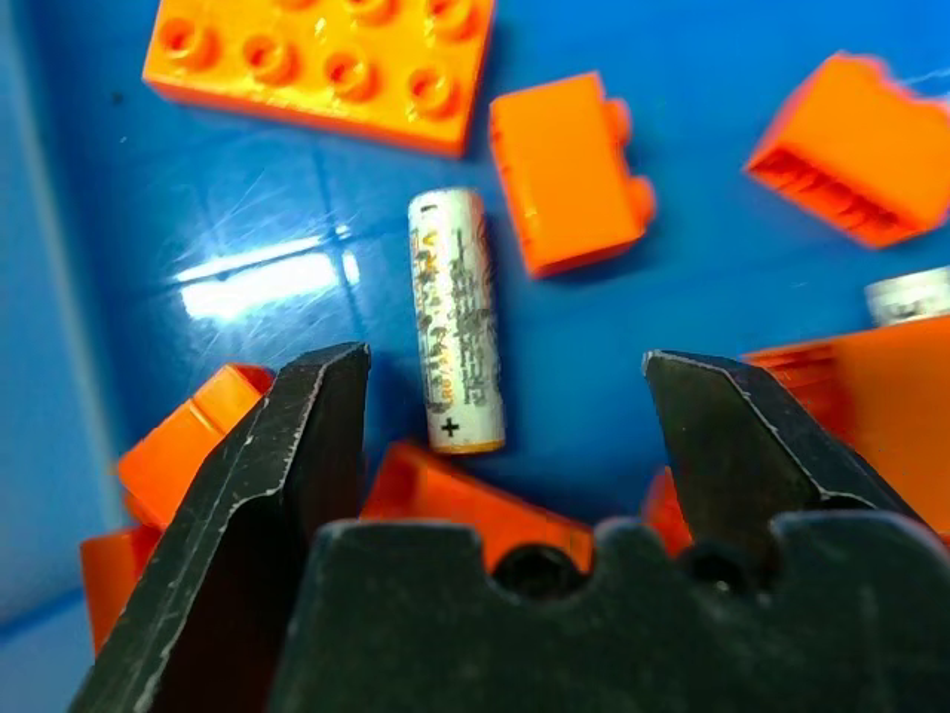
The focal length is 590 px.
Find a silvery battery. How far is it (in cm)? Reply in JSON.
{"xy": [456, 320], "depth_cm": 10.0}
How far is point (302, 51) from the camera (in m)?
0.105
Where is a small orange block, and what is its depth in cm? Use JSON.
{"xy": [569, 171], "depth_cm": 9.9}
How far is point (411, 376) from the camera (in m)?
0.111
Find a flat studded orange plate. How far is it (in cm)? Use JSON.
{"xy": [319, 58], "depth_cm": 10.5}
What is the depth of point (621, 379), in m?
0.109
